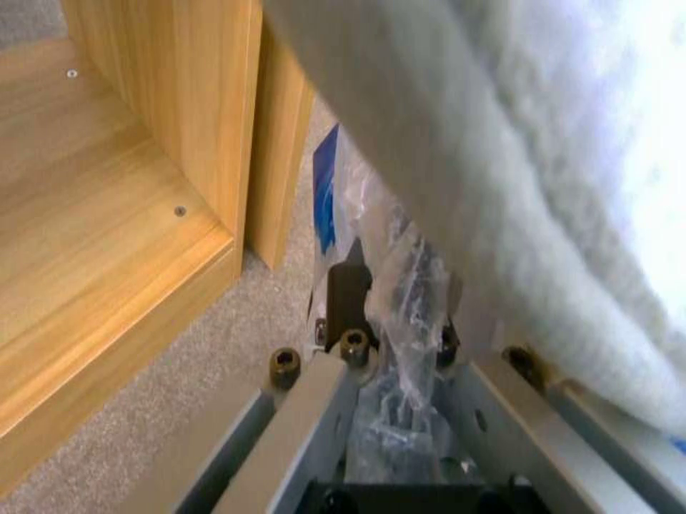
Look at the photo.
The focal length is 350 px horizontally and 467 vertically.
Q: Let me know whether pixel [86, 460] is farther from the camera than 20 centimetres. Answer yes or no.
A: Yes.
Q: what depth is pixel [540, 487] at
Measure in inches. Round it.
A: About 3 inches.
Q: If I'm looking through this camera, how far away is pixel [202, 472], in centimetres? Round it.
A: About 7 centimetres.
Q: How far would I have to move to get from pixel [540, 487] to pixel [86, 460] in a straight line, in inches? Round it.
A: About 19 inches.
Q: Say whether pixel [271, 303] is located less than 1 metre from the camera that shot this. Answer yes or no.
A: Yes.
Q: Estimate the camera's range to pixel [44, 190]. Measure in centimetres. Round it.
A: About 43 centimetres.
